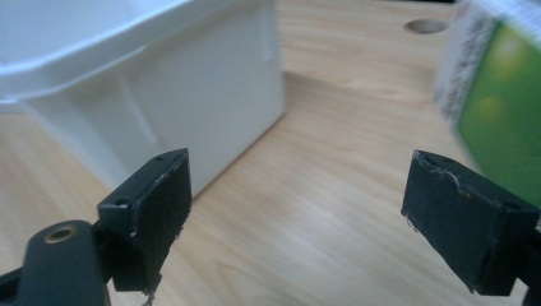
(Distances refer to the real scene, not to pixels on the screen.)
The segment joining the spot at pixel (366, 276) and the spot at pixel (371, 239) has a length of 2.3 cm.
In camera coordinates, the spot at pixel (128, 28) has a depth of 12.1 cm.
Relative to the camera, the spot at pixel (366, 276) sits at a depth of 15.4 cm.
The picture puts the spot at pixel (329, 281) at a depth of 15.5 cm.
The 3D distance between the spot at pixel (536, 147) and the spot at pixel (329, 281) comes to 12.4 cm.
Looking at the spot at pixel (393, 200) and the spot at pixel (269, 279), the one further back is the spot at pixel (393, 200).
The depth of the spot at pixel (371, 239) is 16.9 cm.
